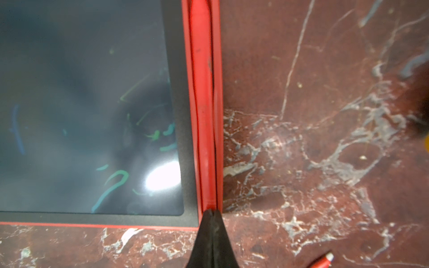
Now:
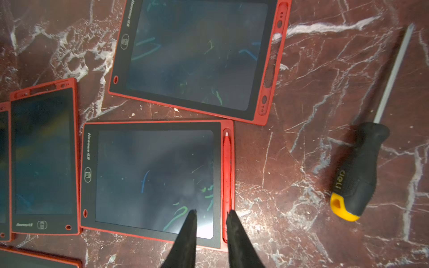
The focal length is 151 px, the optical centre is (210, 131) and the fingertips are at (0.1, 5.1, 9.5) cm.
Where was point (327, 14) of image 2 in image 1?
out of view
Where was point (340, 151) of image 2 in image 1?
out of view
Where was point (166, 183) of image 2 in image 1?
[70, 132]
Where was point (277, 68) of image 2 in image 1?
out of view
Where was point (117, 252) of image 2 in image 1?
[29, 244]
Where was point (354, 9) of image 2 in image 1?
out of view
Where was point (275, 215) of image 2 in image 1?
[300, 166]
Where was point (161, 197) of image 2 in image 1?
[70, 159]
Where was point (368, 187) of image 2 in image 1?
out of view
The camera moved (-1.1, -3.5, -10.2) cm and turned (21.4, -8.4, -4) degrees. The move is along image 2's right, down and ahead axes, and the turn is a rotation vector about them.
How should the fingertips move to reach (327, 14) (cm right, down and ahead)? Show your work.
In image 1: out of view, so can't triangulate
Depth by eye ≈ 16.6 cm
Right of the camera ≈ 12.9 cm
Down from the camera ≈ -12.1 cm
Offset = (right, down, depth) − fingertips = (12.9, -12.1, 16.6) − (0.1, 5.1, 9.5) = (12.8, -17.2, 7.1) cm
Between the fingers? no
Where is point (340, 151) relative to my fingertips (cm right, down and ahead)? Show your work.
In image 1: out of view, so can't triangulate
Depth by eye ≈ 15.8 cm
Right of the camera = (x − centre x) × depth / focal length = (340 − 210) × 15.8 / 151 = 13.6 cm
Down from the camera = (y − centre y) × depth / focal length = (151 − 131) × 15.8 / 151 = 2.1 cm
Offset = (right, down, depth) − fingertips = (13.6, 2.1, 15.8) − (0.1, 5.1, 9.5) = (13.5, -3.0, 6.3) cm
Between the fingers? no
